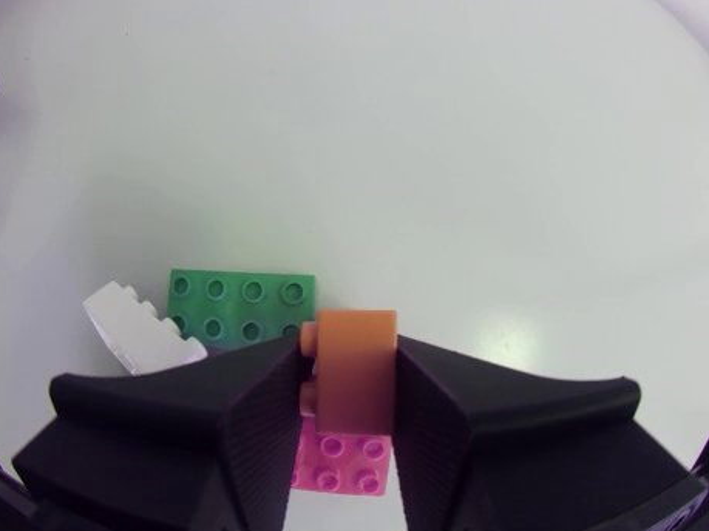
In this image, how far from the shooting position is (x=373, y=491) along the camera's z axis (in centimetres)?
11.9

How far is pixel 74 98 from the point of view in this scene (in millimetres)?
174

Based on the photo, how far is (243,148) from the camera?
0.552 ft

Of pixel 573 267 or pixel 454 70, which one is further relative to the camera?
pixel 454 70

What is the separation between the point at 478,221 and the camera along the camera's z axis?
16.5cm

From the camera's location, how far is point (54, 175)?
162mm

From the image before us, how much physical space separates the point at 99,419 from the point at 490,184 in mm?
182

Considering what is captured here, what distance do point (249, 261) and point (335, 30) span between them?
6.10 inches

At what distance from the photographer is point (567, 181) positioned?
0.17 metres

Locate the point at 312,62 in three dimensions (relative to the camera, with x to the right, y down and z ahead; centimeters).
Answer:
(-2.4, -11.9, 18.1)

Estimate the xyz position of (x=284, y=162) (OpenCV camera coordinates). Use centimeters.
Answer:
(-3.5, -5.1, 16.8)

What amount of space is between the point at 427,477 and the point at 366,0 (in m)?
0.27

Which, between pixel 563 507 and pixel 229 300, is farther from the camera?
pixel 229 300

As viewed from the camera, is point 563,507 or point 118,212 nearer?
point 563,507

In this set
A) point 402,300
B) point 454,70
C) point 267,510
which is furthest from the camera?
point 454,70

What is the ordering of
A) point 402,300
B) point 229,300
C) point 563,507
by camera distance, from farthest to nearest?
point 402,300, point 229,300, point 563,507

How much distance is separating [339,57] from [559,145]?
143 mm

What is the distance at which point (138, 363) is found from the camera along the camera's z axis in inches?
4.27

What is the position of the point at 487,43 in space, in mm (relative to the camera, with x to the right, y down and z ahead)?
(90, -148, 191)

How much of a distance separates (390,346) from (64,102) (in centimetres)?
27.8

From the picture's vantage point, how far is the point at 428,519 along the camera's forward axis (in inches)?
2.51

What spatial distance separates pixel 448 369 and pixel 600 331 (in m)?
0.14

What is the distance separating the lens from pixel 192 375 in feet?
0.21
